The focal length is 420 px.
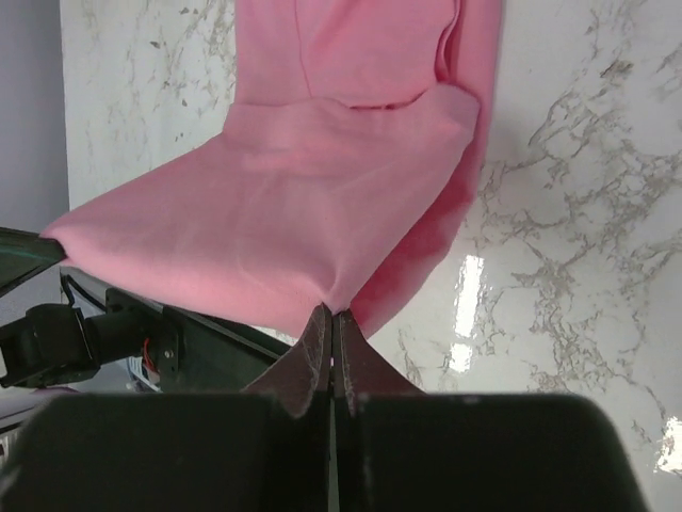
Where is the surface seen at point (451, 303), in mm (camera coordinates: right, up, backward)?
(76, -31, -281)

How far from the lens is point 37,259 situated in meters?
0.255

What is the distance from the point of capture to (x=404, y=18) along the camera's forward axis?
266 mm

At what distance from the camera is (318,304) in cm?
14.8

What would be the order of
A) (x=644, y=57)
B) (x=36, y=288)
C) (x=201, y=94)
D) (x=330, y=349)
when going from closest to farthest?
1. (x=330, y=349)
2. (x=644, y=57)
3. (x=201, y=94)
4. (x=36, y=288)

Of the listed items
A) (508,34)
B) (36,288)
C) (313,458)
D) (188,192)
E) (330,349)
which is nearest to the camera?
(313,458)

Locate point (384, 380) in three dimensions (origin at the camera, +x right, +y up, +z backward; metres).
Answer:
(0.009, -0.024, -0.082)

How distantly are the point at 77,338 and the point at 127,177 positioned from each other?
0.708ft

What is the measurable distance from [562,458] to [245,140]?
1.148 feet

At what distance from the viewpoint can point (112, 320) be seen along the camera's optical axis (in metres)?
0.515

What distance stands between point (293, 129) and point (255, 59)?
89 millimetres

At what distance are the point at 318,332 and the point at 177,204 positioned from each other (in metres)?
0.197

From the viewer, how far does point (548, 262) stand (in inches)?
9.41

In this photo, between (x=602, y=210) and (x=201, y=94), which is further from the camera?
(x=201, y=94)

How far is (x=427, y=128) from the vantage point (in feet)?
0.814

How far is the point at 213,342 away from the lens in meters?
0.464

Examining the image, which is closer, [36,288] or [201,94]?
[201,94]

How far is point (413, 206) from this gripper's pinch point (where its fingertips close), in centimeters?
9.7

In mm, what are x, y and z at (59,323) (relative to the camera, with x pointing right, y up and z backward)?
(-311, -74, -458)

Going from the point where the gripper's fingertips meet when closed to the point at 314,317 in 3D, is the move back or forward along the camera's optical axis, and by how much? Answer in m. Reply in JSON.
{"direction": "back", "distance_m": 0.020}

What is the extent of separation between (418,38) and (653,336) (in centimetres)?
21.6

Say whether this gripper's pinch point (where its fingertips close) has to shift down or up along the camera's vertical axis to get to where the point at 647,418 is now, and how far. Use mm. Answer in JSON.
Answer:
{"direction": "down", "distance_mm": 65}

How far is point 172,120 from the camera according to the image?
46.7 centimetres

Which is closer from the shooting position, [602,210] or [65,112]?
[602,210]

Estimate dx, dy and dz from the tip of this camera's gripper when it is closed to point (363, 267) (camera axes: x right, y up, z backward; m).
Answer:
(0.011, 0.017, -0.003)

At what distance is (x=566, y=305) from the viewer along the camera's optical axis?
236 mm

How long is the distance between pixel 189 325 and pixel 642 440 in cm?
43.5
